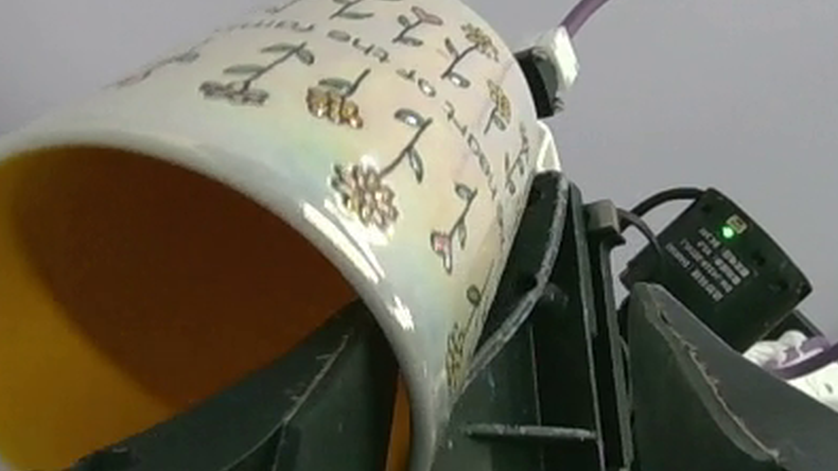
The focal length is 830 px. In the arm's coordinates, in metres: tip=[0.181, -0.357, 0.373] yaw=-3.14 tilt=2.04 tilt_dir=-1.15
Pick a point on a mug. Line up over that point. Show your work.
Mug: at (134, 251)
Going straight down, the gripper lands at: (486, 336)
Gap right in the image ≈ -0.064 m
Gap up in the image ≈ 0.019 m
Image right, in the arm's axes = (cos(yaw), sin(yaw)) = (cos(-3.14), sin(-3.14)) = (-1.000, -0.002)
Image up, in the arm's axes = (-sin(yaw), cos(yaw)) = (0.002, -1.000)
Move = gap right × image right + gap up × image up = -0.064 × (-1.000, -0.002) + 0.019 × (0.002, -1.000) = (0.064, -0.019) m
Target = tip + move = (0.181, -0.357) + (0.064, -0.019) = (0.245, -0.376) m
Length of the move = √(0.064² + (-0.019)²) = 0.067 m
Lined up before moving (within 0.02 m)? 0.067 ≥ 0.02, so no
